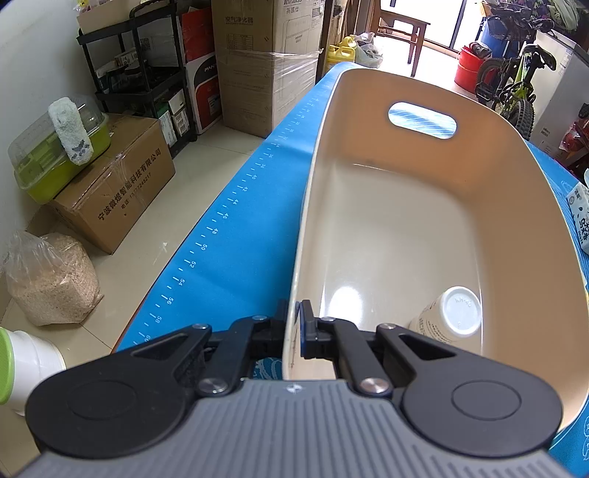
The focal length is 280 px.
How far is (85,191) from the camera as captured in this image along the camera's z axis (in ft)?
1.827

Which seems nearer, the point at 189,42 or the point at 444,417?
the point at 444,417

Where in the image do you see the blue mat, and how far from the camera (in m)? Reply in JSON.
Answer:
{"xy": [236, 206], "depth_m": 0.269}

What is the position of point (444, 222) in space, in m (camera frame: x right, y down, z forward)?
(0.165, -0.021, 0.274)

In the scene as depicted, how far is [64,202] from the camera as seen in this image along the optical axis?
53.4cm

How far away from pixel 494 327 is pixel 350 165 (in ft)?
0.774

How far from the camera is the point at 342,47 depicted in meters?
1.144

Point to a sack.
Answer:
(52,279)

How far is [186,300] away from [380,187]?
0.232 metres

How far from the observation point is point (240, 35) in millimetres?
686

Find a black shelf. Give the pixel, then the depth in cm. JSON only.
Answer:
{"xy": [144, 74], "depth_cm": 62.6}

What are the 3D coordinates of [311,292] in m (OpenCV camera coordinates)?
(0.013, 0.041, 0.216)

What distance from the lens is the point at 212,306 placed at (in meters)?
0.214

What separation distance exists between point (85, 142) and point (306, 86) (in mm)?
870

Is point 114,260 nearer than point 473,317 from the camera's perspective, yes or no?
No

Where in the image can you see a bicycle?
(515,85)

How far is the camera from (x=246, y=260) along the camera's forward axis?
0.783 ft

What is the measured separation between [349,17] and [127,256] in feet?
6.032

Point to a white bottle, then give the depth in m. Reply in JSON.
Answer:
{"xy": [449, 316], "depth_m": 0.156}

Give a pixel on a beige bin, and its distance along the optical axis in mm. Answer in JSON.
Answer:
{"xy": [405, 228], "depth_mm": 267}

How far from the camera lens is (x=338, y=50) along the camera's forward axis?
1144 millimetres

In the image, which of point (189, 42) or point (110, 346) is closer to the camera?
point (110, 346)

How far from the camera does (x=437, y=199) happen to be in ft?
0.959
